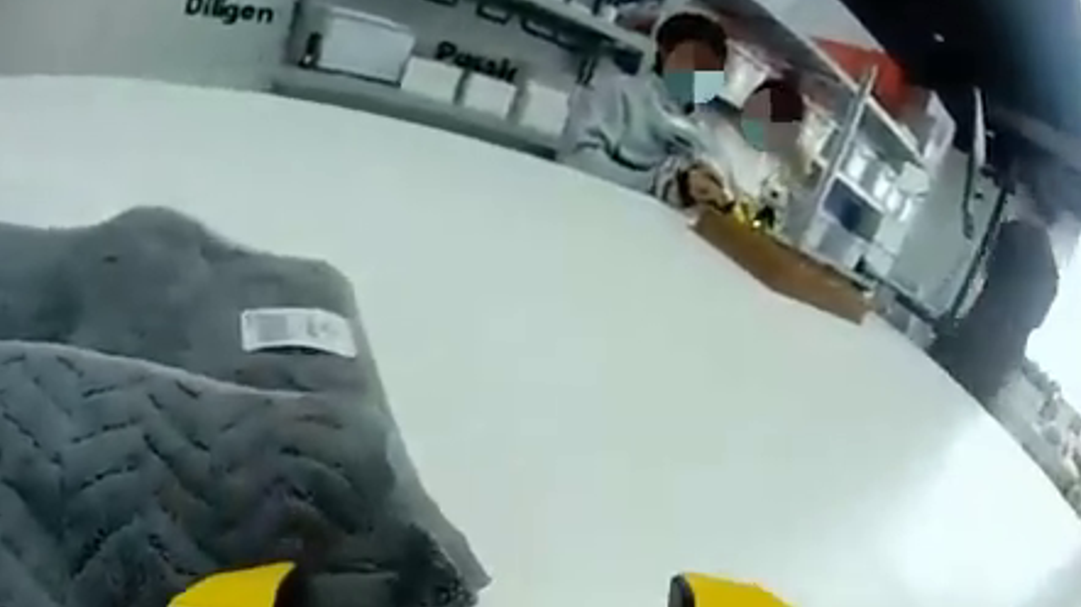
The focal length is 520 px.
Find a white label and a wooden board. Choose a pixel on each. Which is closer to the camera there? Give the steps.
White label: at (299, 329), depth ≈ 21.9 cm
Wooden board: at (771, 248), depth ≈ 74.3 cm
Compare the depths: 21.9 < 74.3
Closer: white label
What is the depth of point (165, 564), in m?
0.104
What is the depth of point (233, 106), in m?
0.644
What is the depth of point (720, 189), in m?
1.070
